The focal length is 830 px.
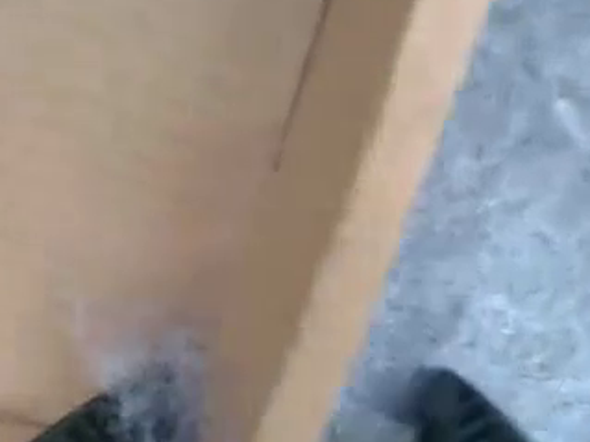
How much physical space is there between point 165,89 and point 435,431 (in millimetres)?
56

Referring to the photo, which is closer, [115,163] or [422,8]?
[422,8]

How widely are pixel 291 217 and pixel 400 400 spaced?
0.146ft

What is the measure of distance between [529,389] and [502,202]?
30 millimetres

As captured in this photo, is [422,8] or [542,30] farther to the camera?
[542,30]

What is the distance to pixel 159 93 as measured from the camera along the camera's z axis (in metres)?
0.107

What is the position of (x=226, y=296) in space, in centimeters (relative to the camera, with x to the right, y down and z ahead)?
(-1.0, 1.1, 11.5)

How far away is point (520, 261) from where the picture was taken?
120mm

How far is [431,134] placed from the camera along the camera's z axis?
0.077 m

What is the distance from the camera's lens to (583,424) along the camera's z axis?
128mm

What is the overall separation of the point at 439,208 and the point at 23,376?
0.062 m

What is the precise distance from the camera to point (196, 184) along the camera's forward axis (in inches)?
4.36

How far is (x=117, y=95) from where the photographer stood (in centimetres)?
10.6

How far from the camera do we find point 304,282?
84 mm

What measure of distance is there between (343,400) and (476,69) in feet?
0.171

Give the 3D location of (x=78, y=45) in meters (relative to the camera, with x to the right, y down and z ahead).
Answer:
(-0.027, -0.022, 0.105)

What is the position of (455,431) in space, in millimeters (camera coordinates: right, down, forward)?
(21, 27, 108)

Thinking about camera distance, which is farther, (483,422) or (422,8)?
(483,422)

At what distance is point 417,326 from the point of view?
0.404ft

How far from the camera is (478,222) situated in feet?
0.387
